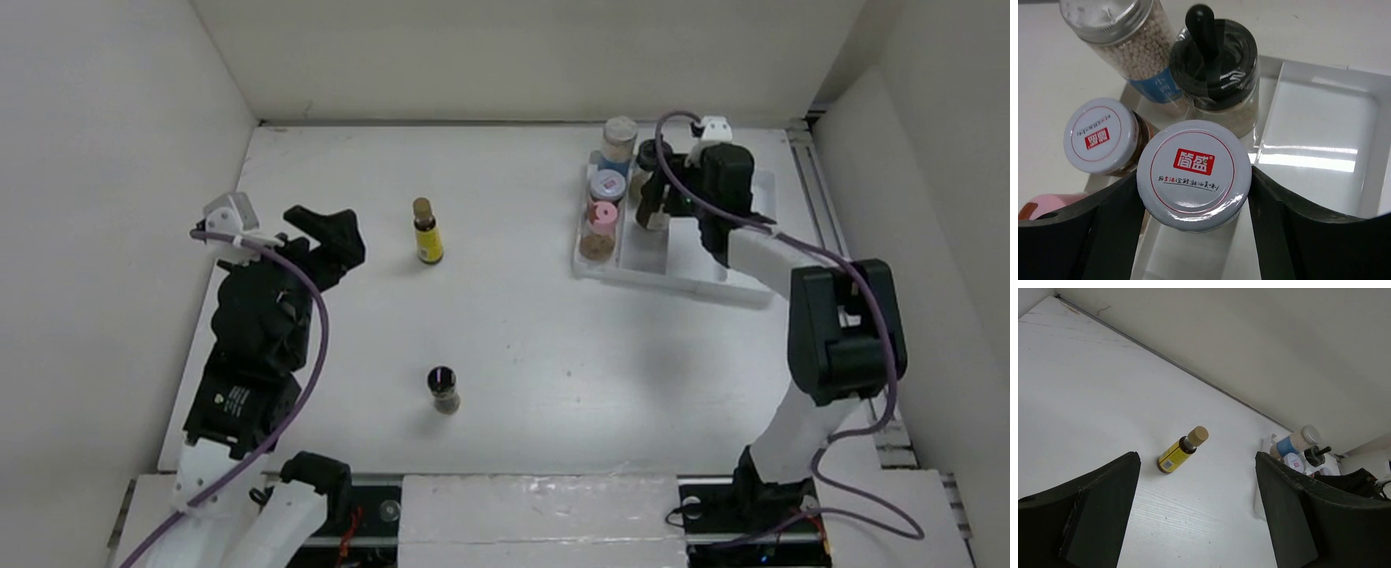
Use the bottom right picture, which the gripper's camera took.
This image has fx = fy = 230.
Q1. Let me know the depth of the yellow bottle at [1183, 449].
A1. Depth: 41.1 cm.

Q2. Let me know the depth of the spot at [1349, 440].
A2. Depth: 88.8 cm.

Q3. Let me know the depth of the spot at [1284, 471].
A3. Depth: 10.7 cm.

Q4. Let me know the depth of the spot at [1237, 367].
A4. Depth: 67.8 cm.

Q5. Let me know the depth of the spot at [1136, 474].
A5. Depth: 14.0 cm.

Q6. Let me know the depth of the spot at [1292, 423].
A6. Depth: 84.7 cm.

